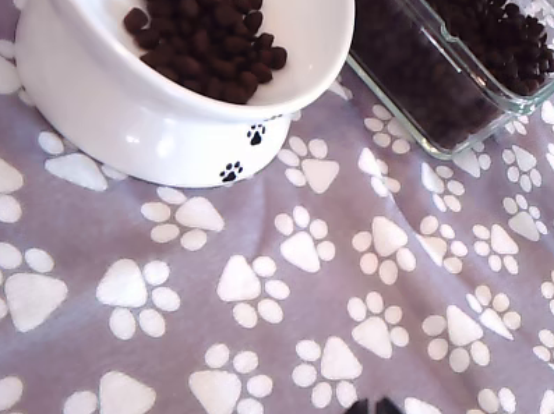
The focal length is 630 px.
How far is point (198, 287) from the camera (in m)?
0.25
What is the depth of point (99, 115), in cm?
23.6
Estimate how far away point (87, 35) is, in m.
0.20
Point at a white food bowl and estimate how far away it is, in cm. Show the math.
Pixel: (170, 135)
Endpoints: (17, 63), (342, 63)
Size in pixels = 342 − 17 = 325 px
True size ≈ 12.7 cm
Distance from the camera = focal length × true size / size in pixels = 630 × 12.7 / 325 = 24.6 cm
